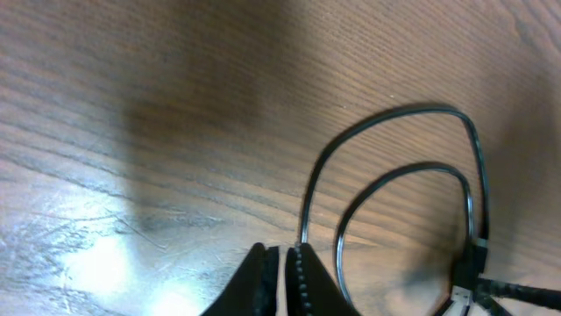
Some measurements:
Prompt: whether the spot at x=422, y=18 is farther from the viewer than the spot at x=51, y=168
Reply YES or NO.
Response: YES.

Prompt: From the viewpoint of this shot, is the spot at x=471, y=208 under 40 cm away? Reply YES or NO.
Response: YES.

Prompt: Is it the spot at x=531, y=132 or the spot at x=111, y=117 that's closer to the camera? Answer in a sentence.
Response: It looks like the spot at x=111, y=117 is nearer.

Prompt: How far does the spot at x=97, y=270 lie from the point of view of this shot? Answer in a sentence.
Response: I'd estimate 13.4 cm.

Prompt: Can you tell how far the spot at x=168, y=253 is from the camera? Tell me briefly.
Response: Close to 14.5 cm.

